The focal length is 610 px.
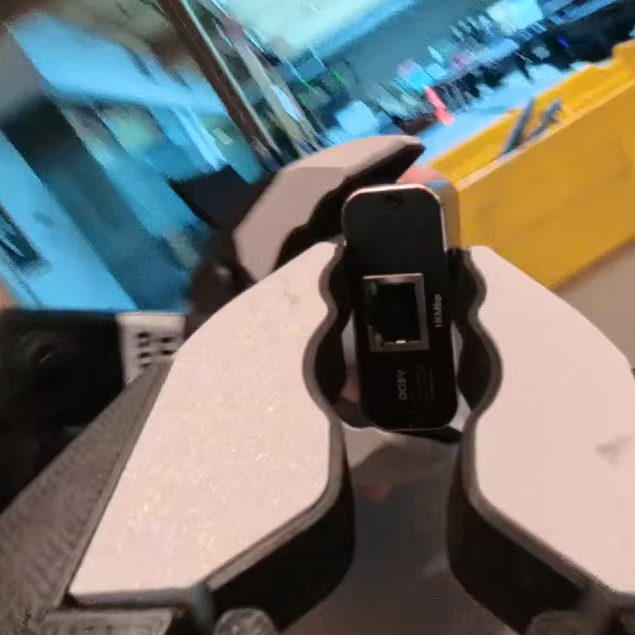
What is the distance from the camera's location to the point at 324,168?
175 millimetres

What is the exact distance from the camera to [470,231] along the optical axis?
398mm

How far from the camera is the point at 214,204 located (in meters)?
1.450

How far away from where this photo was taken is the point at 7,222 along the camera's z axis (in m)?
5.005

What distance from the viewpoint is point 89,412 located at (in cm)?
23.9

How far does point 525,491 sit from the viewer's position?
72 millimetres
